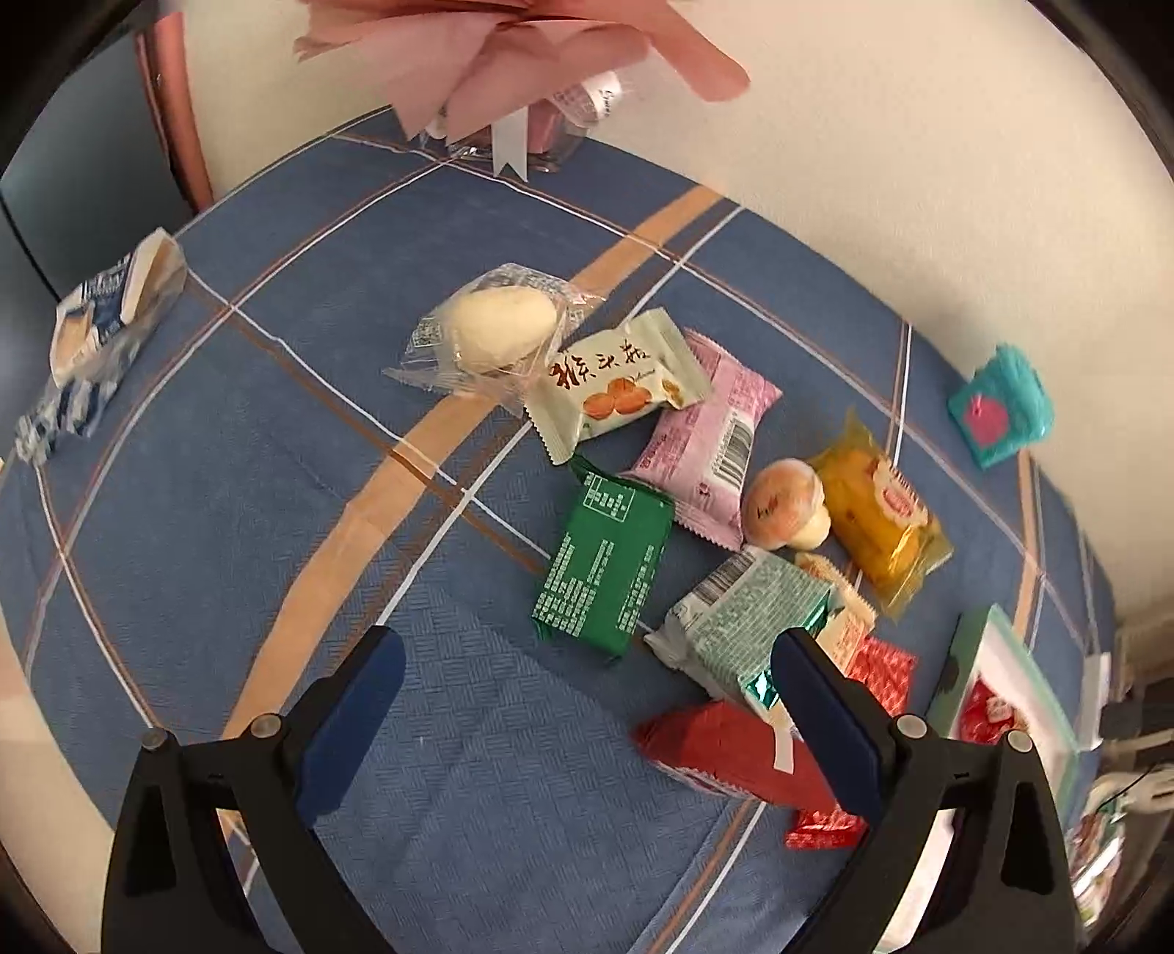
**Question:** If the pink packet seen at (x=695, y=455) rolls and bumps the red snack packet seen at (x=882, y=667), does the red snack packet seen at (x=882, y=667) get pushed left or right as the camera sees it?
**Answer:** right

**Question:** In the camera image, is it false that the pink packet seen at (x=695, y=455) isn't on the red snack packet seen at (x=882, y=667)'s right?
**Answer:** no

